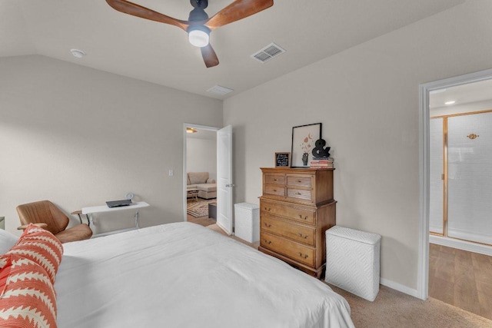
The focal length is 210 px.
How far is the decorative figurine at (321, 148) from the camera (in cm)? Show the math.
Edges: (321, 138), (321, 159)
Actual size: about 27.4 cm
Size in the image = 159 - 138 = 21 px
Distance from the camera = focal length * actual size / size in the image = 210 * 27.4 / 21 = 274.0 cm
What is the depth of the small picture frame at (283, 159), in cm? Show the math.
Edges: (274, 159), (290, 159)
Actual size: about 25.1 cm
Size in the image = 290 - 274 = 16 px
Distance from the camera = focal length * actual size / size in the image = 210 * 25.1 / 16 = 329.4 cm
